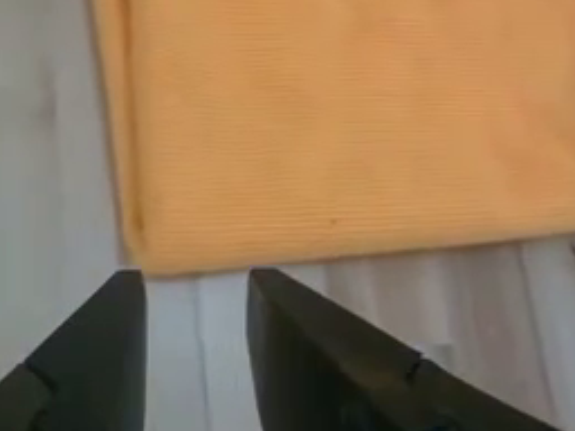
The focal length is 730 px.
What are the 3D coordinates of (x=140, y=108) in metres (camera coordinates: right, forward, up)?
(-0.047, 0.225, 0.034)

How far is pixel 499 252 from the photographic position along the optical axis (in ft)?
0.929

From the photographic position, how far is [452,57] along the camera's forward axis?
0.278 meters

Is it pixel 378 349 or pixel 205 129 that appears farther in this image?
pixel 205 129

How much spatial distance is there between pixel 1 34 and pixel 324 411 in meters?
0.191

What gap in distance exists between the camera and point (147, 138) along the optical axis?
0.223 metres

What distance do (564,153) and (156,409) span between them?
16.9 cm

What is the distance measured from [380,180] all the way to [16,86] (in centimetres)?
12.4

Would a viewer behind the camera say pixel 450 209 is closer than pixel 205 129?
No

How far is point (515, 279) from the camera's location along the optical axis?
0.283 m

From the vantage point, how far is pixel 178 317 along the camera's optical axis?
22.8 centimetres

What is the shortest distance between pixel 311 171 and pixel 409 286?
55 mm

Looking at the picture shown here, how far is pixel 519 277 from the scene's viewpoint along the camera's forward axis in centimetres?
28.4

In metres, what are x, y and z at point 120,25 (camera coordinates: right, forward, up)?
(-0.055, 0.233, 0.063)

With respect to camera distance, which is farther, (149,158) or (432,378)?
(149,158)

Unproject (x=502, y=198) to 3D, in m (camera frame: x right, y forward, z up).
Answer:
(0.070, 0.267, 0.006)

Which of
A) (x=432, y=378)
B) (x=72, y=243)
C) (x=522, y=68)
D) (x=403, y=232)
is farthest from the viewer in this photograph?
(x=522, y=68)

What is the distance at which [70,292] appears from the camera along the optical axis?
0.216 m

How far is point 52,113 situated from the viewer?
22.5cm

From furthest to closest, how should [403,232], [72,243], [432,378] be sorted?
1. [403,232]
2. [72,243]
3. [432,378]

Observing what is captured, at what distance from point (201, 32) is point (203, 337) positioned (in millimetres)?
99

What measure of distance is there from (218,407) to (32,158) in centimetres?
9.7

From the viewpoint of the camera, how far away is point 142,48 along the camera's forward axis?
0.229m
